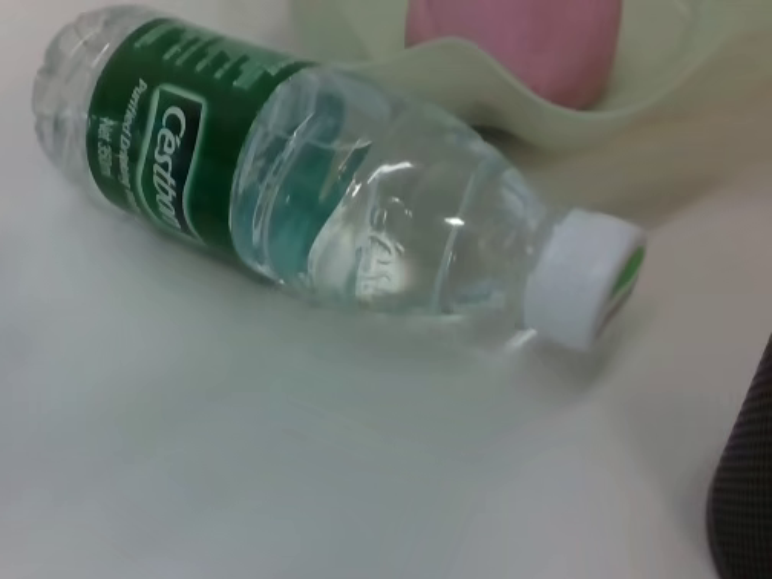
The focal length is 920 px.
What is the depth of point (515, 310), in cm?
22.6
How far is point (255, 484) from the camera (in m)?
0.240
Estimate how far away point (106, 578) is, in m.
0.231
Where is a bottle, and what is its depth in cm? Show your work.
Position in the image: (345, 187)
Edges: (294, 290), (372, 84)
Size in the image = √((372 − 294)² + (290 − 84)²) = 220 px
Physical size ≈ 5.7 cm
Distance from the camera = focal length × physical size / size in the image = 920 × 5.7 / 220 = 23.8 cm
